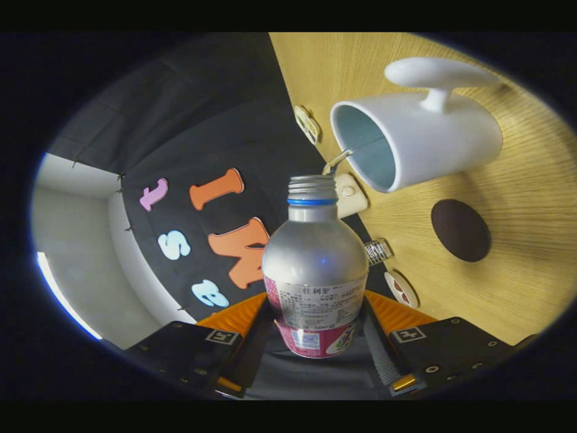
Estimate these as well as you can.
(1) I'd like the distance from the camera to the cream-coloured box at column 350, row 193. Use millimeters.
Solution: Around 412 mm.
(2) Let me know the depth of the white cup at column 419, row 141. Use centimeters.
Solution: Around 6.8 cm.
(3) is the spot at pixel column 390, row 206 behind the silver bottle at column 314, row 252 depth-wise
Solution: Yes.
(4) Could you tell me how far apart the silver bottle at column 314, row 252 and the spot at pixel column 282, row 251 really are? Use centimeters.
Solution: Around 1.7 cm.
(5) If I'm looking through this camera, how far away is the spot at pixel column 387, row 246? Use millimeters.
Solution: Around 423 mm.
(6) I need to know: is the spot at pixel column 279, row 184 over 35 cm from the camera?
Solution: Yes.
